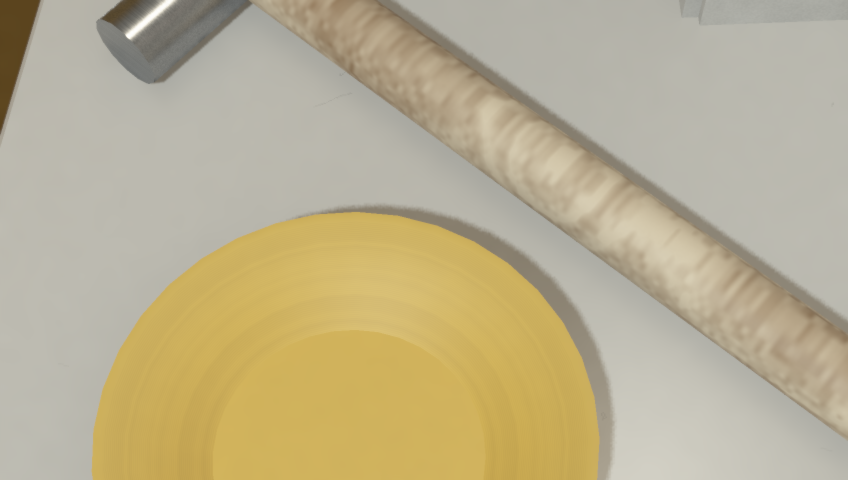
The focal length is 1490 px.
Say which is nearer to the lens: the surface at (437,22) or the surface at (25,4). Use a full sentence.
Comparing the surface at (437,22) with the surface at (25,4), the nearer to the camera is the surface at (437,22).

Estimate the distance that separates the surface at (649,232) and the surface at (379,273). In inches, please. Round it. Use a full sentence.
The surface at (649,232) and the surface at (379,273) sit about 3 inches from each other.

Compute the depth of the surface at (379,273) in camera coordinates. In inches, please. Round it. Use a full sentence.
As far as I can tell, the surface at (379,273) is 18 inches from the camera.

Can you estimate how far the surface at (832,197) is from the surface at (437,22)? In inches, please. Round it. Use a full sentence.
The actual distance between the surface at (437,22) and the surface at (832,197) is close to 6 inches.

